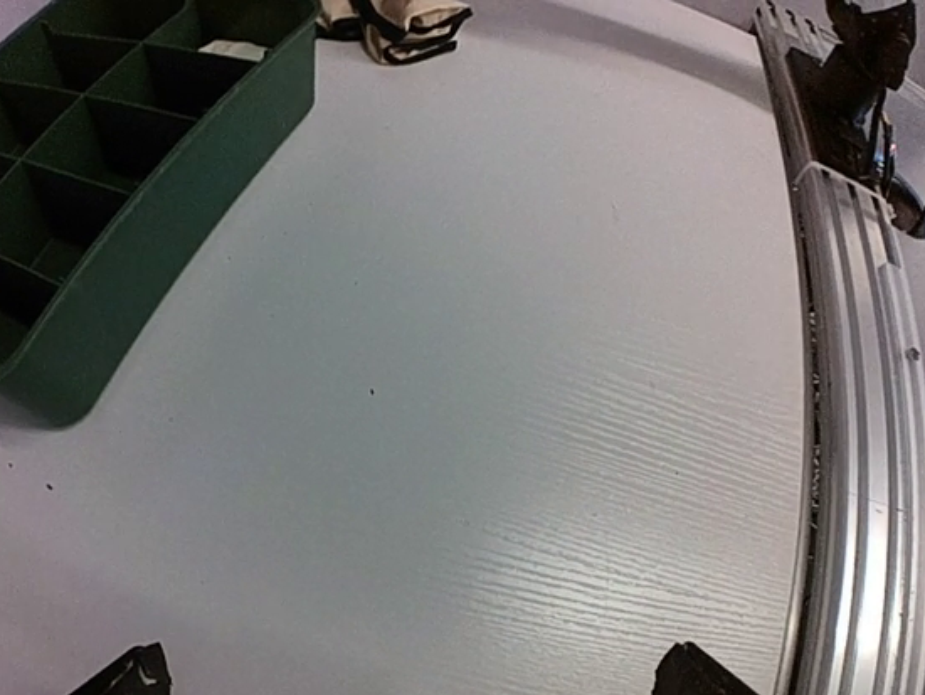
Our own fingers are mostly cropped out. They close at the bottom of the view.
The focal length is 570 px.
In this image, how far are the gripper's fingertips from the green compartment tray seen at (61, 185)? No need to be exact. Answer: approx. 31 cm
